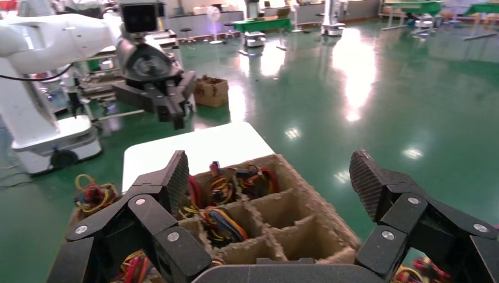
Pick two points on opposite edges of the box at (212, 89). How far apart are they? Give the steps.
Physical size: about 37.1 cm
Endpoints: (209, 106), (215, 78)
Size in pixels = sqrt((215 - 209)^2 + (106 - 78)^2) = 29 px
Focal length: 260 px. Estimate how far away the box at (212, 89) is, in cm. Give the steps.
Depth = focal length * physical size / size in pixels = 260 * 37.1 / 29 = 332.6 cm
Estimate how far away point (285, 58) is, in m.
5.112
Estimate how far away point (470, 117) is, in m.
2.804
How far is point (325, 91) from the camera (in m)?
3.592
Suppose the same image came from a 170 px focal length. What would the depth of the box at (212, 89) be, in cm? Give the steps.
Depth = focal length * physical size / size in pixels = 170 * 37.1 / 29 = 217.5 cm
